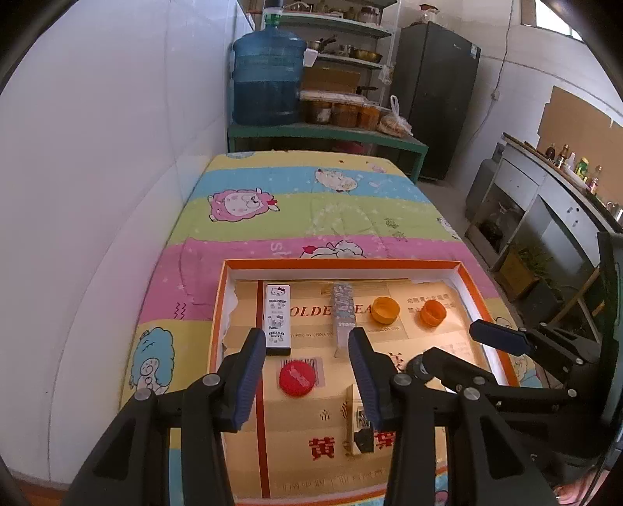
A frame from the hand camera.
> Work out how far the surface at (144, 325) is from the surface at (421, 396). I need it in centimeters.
Looks like 25.9 cm.
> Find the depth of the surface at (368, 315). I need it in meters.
Somewhere near 0.245 m.
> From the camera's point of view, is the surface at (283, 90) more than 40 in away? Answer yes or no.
No
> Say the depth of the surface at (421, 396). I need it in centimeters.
About 6.4 cm from the camera.
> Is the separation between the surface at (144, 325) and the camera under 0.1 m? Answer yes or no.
No
